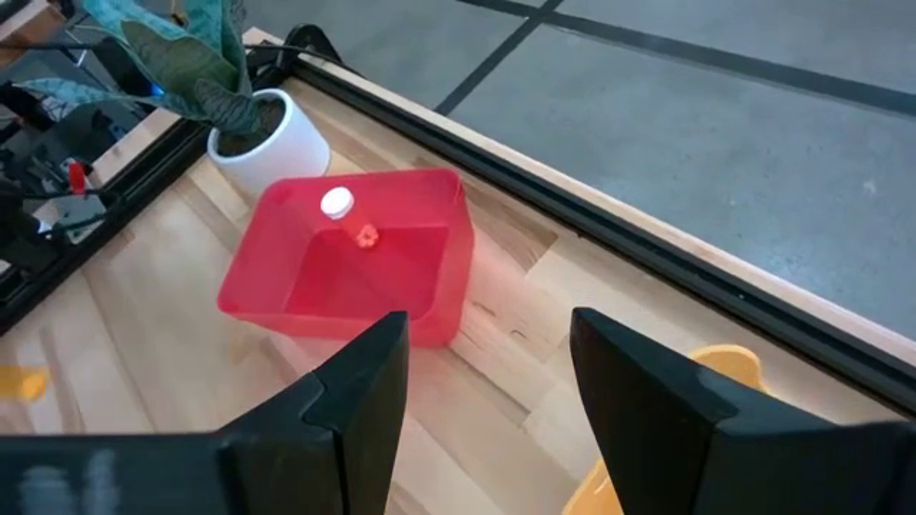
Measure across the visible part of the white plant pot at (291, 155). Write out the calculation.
Physical size ~ 9.4 cm
Opposite edges: (233, 180), (306, 119)
Size in the image = sqrt((306 - 233)**2 + (180 - 119)**2) = 95 px
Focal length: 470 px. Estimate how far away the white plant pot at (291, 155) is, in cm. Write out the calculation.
Depth = focal length * physical size / size in the image = 470 * 9.4 / 95 = 46.5 cm
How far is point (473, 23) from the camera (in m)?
1.959
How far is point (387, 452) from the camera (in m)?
0.085
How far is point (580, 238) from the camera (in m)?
0.360
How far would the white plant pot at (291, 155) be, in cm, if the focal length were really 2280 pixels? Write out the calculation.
Depth = focal length * physical size / size in the image = 2280 * 9.4 / 95 = 225.6 cm
